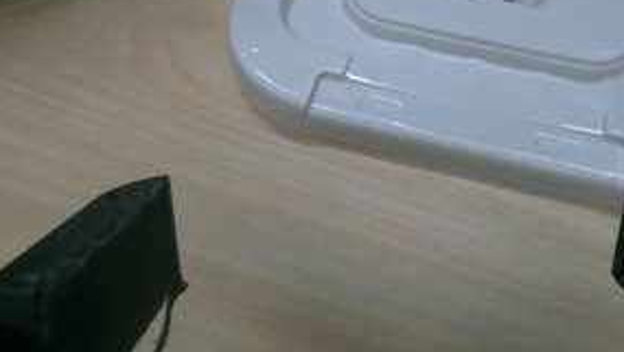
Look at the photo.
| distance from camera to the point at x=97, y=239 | 0.067 m |
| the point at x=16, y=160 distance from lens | 0.155 m |
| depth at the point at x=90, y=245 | 0.066 m |
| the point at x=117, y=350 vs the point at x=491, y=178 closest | The point at x=117, y=350 |
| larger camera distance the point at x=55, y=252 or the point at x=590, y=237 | The point at x=590, y=237 |
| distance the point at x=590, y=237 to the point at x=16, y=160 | 0.174 m |
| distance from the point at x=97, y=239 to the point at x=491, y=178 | 0.110 m |
